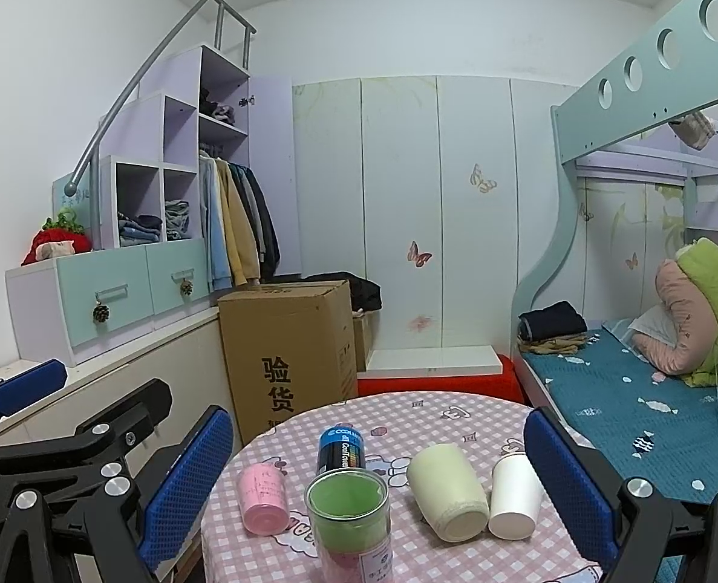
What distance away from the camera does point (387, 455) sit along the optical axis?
1.717ft

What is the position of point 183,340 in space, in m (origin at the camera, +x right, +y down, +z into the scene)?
(-0.582, 0.156, 1.136)

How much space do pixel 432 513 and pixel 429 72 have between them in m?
1.998

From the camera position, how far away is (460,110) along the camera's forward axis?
1.720 m

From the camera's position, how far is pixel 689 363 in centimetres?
101.1

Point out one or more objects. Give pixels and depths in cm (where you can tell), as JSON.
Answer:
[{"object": "white cup", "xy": [514, 495], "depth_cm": 32.6}, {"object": "blue can", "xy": [340, 450], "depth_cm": 43.9}, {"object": "bed", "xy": [710, 432]}, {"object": "pink cup", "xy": [262, 498], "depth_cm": 35.9}, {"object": "pale cream cup", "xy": [448, 491], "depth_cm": 34.1}, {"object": "clear upright cup", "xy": [354, 535]}]

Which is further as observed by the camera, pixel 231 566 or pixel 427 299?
pixel 427 299

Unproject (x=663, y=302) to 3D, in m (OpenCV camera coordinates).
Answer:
(1.373, 0.033, 1.276)

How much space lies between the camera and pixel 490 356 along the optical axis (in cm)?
172.3

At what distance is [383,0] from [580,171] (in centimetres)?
147.8

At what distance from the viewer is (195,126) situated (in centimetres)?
135.8

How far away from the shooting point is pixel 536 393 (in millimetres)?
1360

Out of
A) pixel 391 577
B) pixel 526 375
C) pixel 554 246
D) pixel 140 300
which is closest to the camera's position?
pixel 391 577

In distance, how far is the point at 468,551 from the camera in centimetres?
31.4

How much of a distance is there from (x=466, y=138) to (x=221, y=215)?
48.76 inches

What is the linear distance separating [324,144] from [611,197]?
1.563 meters

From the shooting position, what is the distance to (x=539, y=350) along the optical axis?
155.1 centimetres

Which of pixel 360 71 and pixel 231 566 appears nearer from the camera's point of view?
pixel 231 566
